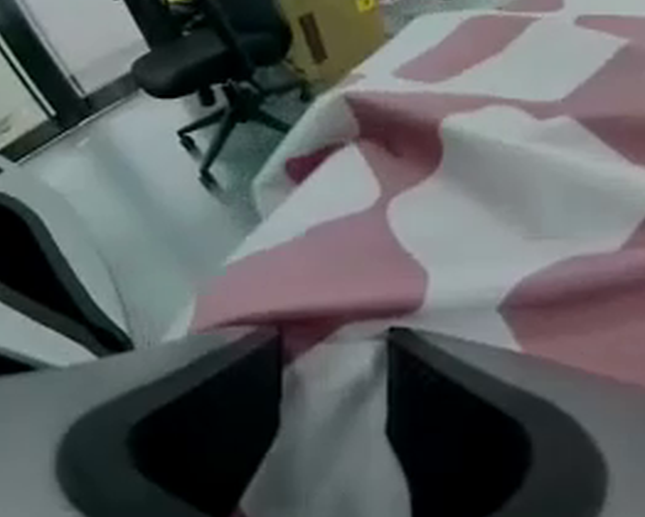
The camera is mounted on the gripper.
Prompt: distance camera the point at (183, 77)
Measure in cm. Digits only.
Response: 107.3

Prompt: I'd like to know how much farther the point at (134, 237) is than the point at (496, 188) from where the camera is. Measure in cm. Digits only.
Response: 129.4

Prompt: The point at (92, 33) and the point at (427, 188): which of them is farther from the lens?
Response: point at (92, 33)

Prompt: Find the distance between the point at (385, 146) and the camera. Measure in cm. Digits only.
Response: 14.9

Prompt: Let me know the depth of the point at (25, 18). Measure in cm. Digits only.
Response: 158.9

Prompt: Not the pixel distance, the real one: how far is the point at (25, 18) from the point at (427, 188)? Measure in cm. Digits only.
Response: 270.0

